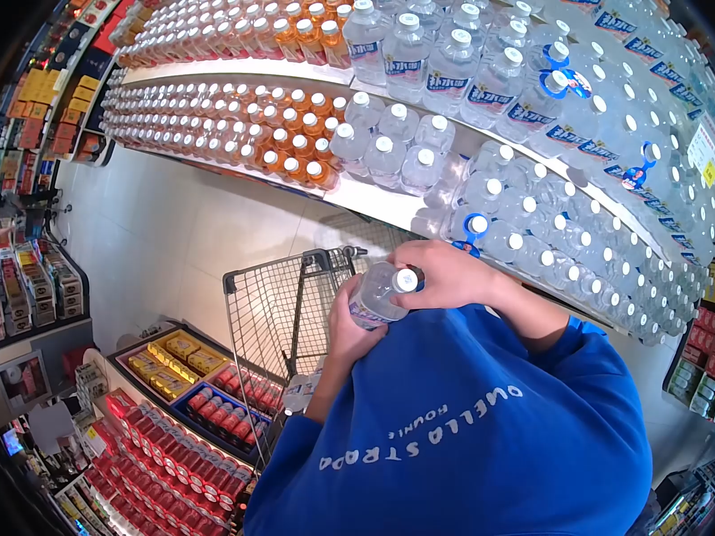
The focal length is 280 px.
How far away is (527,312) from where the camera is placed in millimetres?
297

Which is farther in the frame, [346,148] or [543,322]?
[346,148]

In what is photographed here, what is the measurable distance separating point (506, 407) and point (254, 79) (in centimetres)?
86.7

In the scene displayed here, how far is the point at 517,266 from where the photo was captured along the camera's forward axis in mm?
527

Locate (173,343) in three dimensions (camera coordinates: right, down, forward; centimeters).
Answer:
(-119.4, 47.3, 144.2)

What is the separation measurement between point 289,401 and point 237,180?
1336 millimetres

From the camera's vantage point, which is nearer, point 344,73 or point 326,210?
point 344,73

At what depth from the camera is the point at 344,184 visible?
710mm

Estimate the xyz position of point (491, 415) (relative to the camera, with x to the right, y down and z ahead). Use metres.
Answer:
(0.119, 0.130, 0.198)

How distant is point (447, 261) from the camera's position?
317 millimetres

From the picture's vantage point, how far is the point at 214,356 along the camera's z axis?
153.3cm

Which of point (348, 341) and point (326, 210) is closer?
point (348, 341)

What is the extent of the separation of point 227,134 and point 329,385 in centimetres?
69.9

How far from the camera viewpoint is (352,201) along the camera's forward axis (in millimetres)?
716

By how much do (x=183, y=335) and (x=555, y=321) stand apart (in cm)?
194.3

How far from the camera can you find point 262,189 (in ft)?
5.03

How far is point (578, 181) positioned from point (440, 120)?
14.06 inches

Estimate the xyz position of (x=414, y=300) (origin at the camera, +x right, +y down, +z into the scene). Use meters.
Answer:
(0.070, 0.040, 0.331)

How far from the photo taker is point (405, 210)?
27.59 inches

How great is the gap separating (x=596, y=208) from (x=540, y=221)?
14.2 cm

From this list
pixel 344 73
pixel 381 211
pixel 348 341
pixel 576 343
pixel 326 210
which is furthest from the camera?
pixel 326 210

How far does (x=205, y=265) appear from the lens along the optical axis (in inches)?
64.27

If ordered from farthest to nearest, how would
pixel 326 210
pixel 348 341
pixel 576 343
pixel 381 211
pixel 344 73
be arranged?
pixel 326 210
pixel 381 211
pixel 344 73
pixel 348 341
pixel 576 343
